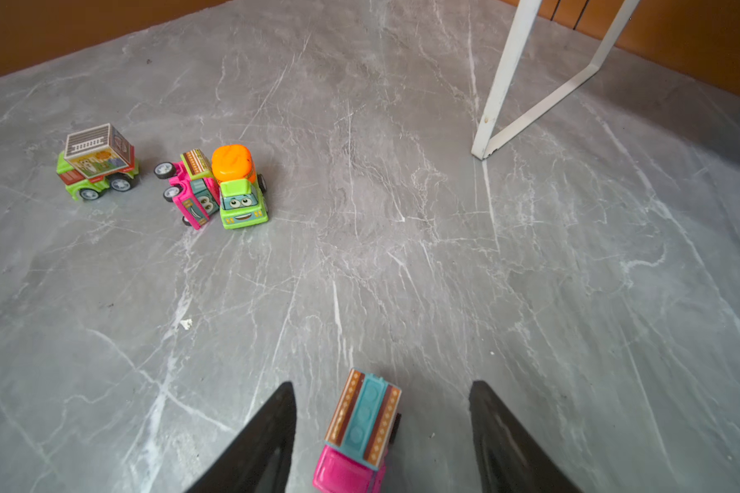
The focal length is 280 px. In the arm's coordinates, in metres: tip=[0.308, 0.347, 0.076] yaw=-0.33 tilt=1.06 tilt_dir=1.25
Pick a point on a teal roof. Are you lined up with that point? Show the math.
Teal roof: at (364, 421)
Spot straight below the gripper: (380, 403)
Error right in the picture ≈ -0.007 m
Error up in the picture ≈ -0.007 m
Picture right, in the arm's axes = (cos(yaw), sin(yaw)) = (cos(-0.33), sin(-0.33)) = (0.946, -0.324)
Picture up, in the arm's axes = (-sin(yaw), cos(yaw)) = (0.324, 0.946)
Move = error right × picture right + error up × picture up = -0.007 × (0.946, -0.324) + (-0.007) × (0.324, 0.946) = (-0.009, -0.004) m
Goal = tip + move = (0.308, 0.347) + (-0.009, -0.004) = (0.299, 0.343) m
Length of the move = √((-0.009)² + (-0.004)²) = 0.010 m
Lined up (within 0.02 m)? 0.010 < 0.02, so yes
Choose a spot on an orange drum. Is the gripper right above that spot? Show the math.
Orange drum: at (233, 164)
Spot straight below the gripper: (380, 403)
Error right in the picture ≈ -0.099 m
Error up in the picture ≈ 0.133 m
Picture right, in the arm's axes = (cos(yaw), sin(yaw)) = (cos(-0.33), sin(-0.33)) = (0.946, -0.324)
Picture up, in the arm's axes = (-sin(yaw), cos(yaw)) = (0.324, 0.946)
Move = error right × picture right + error up × picture up = -0.099 × (0.946, -0.324) + 0.133 × (0.324, 0.946) = (-0.051, 0.158) m
Goal = tip + move = (0.308, 0.347) + (-0.051, 0.158) = (0.257, 0.505) m
Length of the move = √((-0.051)² + 0.158²) = 0.166 m
Lined up (within 0.02 m)? 0.166 ≥ 0.02, so no
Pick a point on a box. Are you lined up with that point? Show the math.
Box: at (95, 162)
Spot straight below the gripper: (380, 403)
Error right in the picture ≈ -0.207 m
Error up in the picture ≈ 0.146 m
Picture right, in the arm's axes = (cos(yaw), sin(yaw)) = (cos(-0.33), sin(-0.33)) = (0.946, -0.324)
Picture up, in the arm's axes = (-sin(yaw), cos(yaw)) = (0.324, 0.946)
Move = error right × picture right + error up × picture up = -0.207 × (0.946, -0.324) + 0.146 × (0.324, 0.946) = (-0.149, 0.205) m
Goal = tip + move = (0.308, 0.347) + (-0.149, 0.205) = (0.159, 0.552) m
Length of the move = √((-0.149)² + 0.205²) = 0.253 m
Lined up (within 0.02 m)? 0.253 ≥ 0.02, so no
